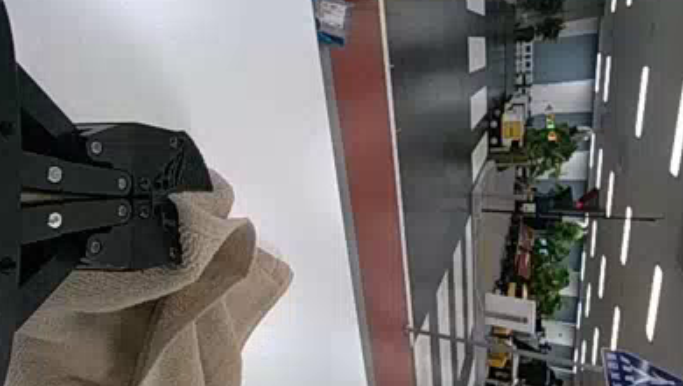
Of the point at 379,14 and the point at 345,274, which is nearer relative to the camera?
the point at 345,274

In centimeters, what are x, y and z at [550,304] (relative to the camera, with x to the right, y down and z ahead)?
(521.0, 277.4, 940.0)

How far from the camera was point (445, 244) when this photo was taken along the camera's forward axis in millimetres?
4928

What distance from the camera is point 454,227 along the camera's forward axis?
5425 mm

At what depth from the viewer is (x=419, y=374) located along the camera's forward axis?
157.61 inches

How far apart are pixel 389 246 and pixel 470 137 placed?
3.912 m

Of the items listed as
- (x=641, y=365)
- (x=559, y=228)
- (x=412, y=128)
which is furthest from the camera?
(x=559, y=228)

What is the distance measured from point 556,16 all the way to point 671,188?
9.467 m

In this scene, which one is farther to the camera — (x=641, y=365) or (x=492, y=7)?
(x=492, y=7)

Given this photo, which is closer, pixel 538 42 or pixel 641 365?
pixel 641 365

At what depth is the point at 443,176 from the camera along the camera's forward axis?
4787 mm

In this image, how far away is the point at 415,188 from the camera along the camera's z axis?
3.723m

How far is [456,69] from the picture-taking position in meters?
5.248

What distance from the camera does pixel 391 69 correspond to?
9.873ft

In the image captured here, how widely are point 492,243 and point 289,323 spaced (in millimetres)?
9193

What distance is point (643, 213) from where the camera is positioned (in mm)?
6376

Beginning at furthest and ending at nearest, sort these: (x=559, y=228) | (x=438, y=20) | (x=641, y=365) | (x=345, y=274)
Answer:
(x=559, y=228), (x=438, y=20), (x=641, y=365), (x=345, y=274)

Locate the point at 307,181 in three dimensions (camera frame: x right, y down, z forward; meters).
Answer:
(-0.045, -0.015, 0.504)

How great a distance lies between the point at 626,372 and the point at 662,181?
4.245 metres

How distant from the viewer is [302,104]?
48.8 cm

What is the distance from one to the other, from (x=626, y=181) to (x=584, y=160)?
528.6cm

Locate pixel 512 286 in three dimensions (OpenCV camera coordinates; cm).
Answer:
(405.8, 223.1, 899.5)

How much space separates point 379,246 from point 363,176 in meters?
0.610
